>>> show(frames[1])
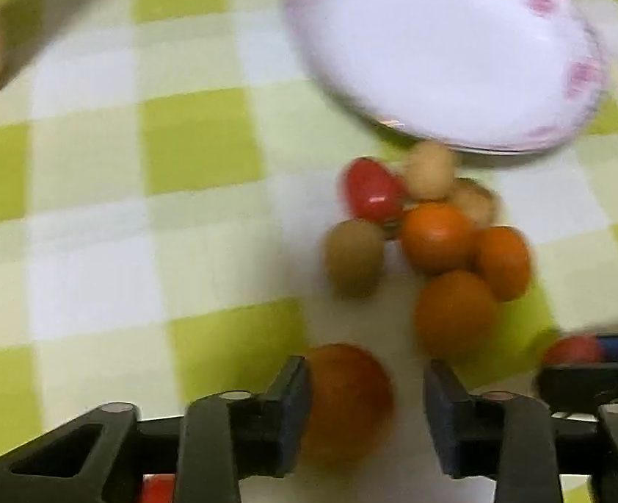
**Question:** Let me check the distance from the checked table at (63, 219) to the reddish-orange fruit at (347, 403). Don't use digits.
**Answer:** one hundred forty-seven millimetres

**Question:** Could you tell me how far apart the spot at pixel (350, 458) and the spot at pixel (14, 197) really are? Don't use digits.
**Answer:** one hundred eighty-five millimetres

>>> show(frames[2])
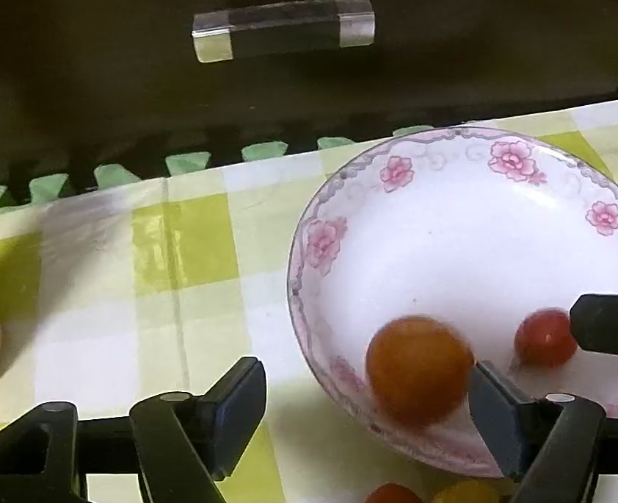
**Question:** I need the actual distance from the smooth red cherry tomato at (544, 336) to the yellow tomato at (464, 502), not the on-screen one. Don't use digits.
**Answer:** eighty-four millimetres

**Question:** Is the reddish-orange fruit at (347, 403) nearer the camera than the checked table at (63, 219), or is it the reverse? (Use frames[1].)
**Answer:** the reddish-orange fruit

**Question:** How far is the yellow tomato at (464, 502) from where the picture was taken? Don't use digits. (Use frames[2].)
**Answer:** one hundred seventy-four millimetres

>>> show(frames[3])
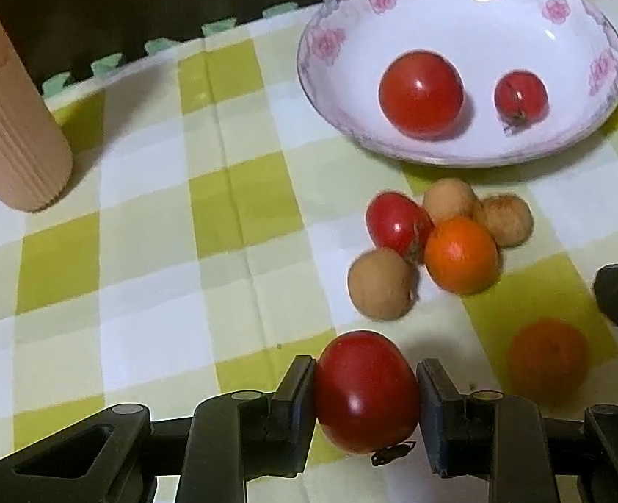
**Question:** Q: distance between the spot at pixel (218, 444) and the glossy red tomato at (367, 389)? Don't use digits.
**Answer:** fifty-seven millimetres

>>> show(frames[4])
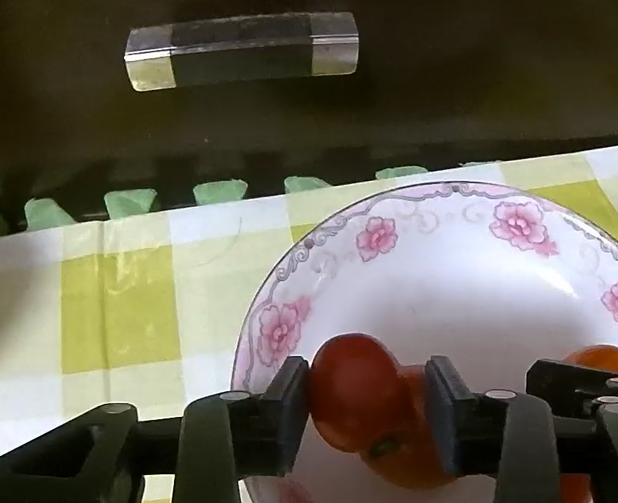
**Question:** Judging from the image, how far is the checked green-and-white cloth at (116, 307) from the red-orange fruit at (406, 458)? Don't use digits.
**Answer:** one hundred fifty millimetres

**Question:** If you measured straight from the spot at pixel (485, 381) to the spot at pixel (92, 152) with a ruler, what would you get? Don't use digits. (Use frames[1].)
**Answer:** two hundred seven millimetres

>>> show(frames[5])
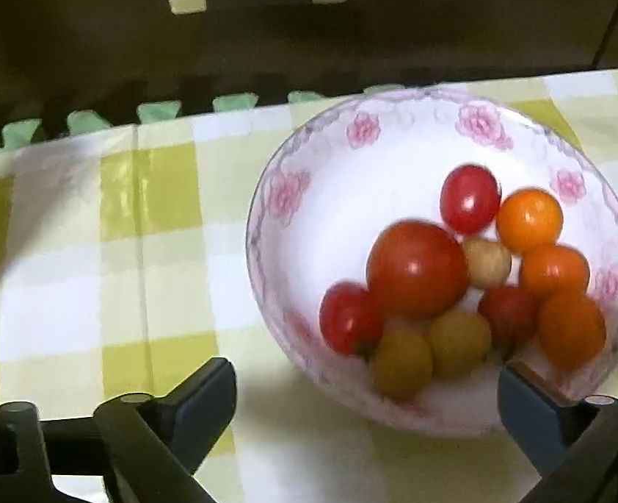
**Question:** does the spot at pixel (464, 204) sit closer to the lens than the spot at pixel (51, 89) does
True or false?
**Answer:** true

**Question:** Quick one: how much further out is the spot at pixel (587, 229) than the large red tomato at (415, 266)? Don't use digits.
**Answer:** thirty-six millimetres

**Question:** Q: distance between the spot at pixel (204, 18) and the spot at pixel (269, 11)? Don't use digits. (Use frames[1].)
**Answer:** thirty-eight millimetres

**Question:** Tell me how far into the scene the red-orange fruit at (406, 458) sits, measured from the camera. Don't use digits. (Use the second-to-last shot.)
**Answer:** one hundred forty-seven millimetres

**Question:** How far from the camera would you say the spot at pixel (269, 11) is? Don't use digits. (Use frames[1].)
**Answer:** two hundred ninety-eight millimetres

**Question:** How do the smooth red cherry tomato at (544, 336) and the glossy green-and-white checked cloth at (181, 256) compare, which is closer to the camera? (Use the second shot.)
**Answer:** the smooth red cherry tomato

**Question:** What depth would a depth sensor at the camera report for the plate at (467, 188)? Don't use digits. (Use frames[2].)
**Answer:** two hundred eighty-eight millimetres

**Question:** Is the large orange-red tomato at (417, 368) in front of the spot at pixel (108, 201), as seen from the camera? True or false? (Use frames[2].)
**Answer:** true

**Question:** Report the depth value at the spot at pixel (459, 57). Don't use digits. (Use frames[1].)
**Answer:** two hundred ninety-three millimetres

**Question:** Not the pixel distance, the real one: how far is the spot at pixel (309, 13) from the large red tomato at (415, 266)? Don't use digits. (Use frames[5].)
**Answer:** one hundred fifty-nine millimetres

